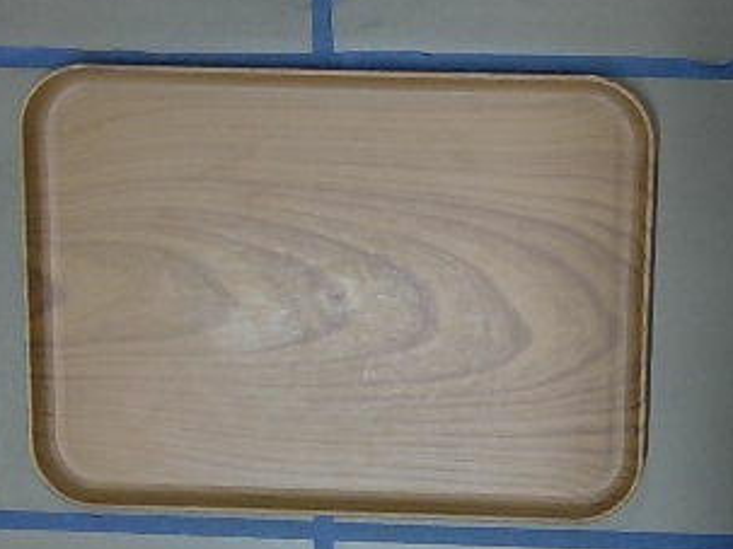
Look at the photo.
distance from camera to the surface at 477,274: 55.3 centimeters
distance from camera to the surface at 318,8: 55.0 centimeters
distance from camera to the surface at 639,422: 54.7 centimeters
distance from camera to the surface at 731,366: 54.1 centimeters
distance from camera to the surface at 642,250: 53.8 centimeters
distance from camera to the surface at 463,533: 57.7 centimeters
